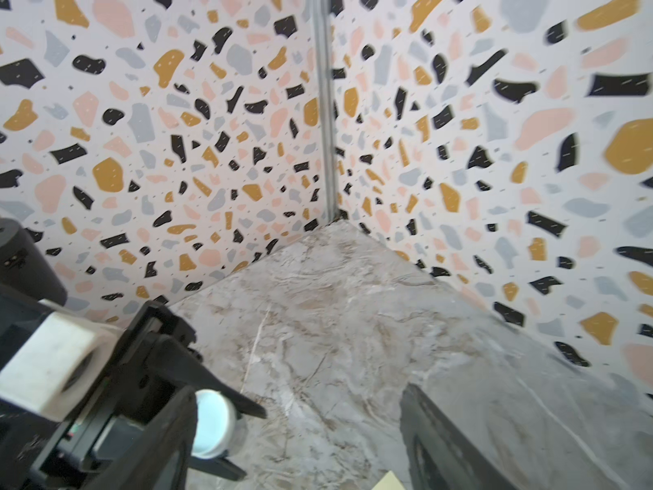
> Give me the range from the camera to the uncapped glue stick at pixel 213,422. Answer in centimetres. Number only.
11.9
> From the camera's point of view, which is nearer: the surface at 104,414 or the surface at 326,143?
surface at 104,414
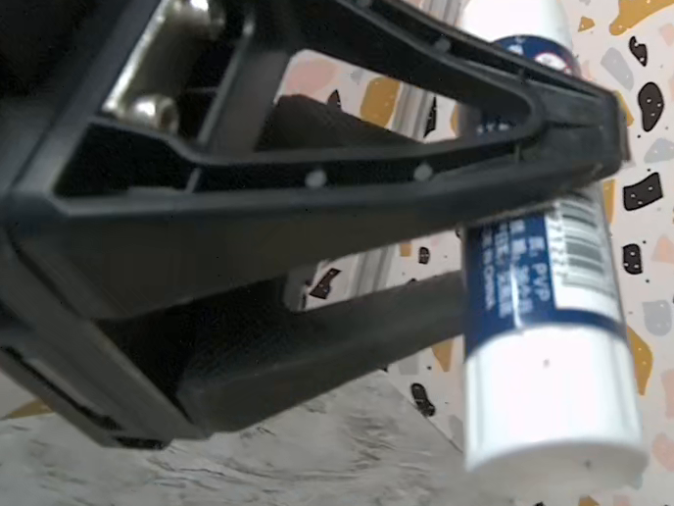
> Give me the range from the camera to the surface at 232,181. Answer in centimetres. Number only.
9.3
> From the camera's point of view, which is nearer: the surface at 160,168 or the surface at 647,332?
surface at 160,168
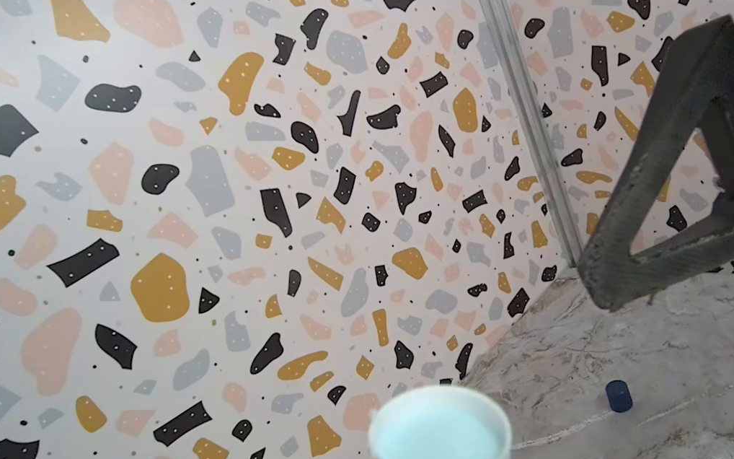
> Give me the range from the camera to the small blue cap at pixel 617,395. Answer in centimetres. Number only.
50.5
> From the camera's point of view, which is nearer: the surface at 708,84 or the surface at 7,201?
surface at 708,84
